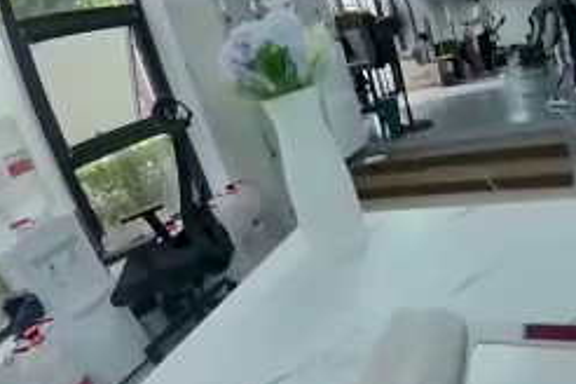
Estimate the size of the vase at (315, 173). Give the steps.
True size ≈ 23.2 cm
Endpoints: (289, 94), (344, 258)
Apparent size = √((344 - 289)² + (258 - 94)²) = 173 px
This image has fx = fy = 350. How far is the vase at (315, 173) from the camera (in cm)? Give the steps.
Depth = focal length × true size / apparent size = 350 × 23.2 / 173 = 46.9 cm
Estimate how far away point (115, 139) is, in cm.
211.3
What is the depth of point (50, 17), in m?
1.61
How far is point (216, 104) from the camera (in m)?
2.26
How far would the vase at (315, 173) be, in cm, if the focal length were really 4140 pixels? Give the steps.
Depth = focal length × true size / apparent size = 4140 × 23.2 / 173 = 555.2 cm
